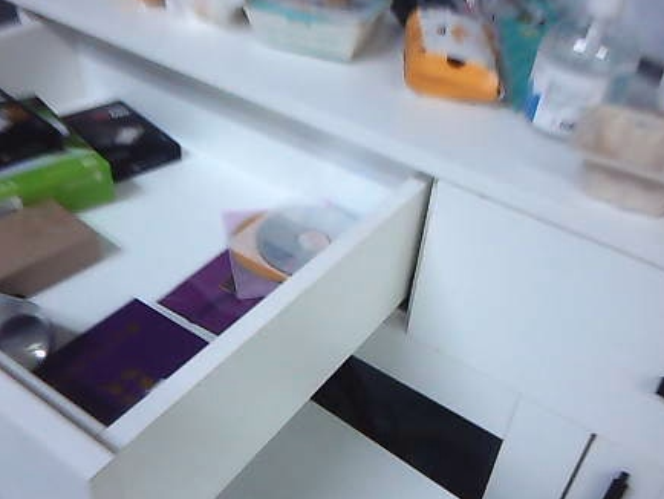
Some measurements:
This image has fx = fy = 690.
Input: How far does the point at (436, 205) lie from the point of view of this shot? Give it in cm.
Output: roughly 62.7 cm
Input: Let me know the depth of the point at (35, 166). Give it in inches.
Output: roughly 28.7 in
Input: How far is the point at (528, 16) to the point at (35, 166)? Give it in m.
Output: roughly 0.601 m
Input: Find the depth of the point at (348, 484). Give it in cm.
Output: roughly 71.7 cm
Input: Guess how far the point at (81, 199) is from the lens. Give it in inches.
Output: roughly 29.5 in
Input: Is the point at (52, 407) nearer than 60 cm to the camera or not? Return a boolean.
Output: true
